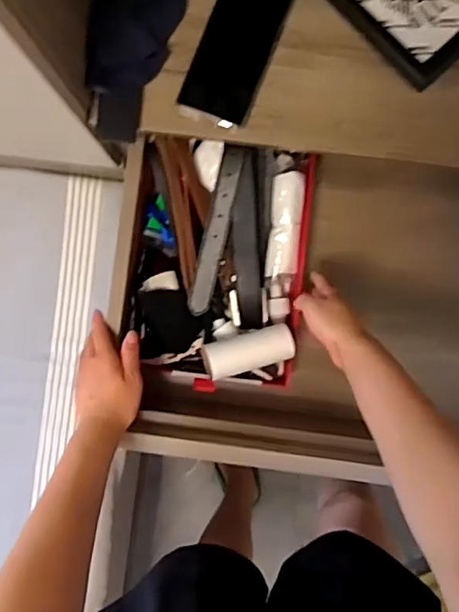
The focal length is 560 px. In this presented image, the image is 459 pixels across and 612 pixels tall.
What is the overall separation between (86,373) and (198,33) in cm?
37.8

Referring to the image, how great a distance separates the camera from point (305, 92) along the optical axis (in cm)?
57.7

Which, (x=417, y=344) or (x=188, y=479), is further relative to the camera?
(x=188, y=479)

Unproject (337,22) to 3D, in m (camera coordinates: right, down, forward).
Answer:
(0.111, -0.293, 0.563)

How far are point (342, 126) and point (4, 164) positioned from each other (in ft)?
1.88

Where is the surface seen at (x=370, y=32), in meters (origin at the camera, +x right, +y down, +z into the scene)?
(0.144, -0.281, 0.561)

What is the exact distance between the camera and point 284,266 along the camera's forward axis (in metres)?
0.68

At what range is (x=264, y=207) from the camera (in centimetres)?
66.3

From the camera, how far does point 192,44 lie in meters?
0.56

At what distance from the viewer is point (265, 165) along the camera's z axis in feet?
2.16

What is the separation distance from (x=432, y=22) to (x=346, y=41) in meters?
0.08

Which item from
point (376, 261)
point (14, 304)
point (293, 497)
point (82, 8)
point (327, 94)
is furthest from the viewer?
point (293, 497)

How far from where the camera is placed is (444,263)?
0.75m

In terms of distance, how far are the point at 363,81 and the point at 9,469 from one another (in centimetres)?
93.4

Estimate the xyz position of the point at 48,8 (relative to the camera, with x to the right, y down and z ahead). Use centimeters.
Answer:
(-14.8, -24.4, 43.5)

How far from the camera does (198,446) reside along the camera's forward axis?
2.990 feet

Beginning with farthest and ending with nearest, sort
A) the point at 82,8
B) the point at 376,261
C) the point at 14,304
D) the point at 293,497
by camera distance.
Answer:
the point at 293,497 → the point at 14,304 → the point at 376,261 → the point at 82,8

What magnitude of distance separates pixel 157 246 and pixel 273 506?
2.623 feet

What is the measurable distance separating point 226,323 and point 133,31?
1.119 ft

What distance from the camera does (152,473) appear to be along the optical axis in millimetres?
1421

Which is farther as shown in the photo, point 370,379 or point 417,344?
point 417,344

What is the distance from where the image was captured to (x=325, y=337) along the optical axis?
57.5 centimetres

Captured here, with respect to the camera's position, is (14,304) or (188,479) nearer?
(14,304)
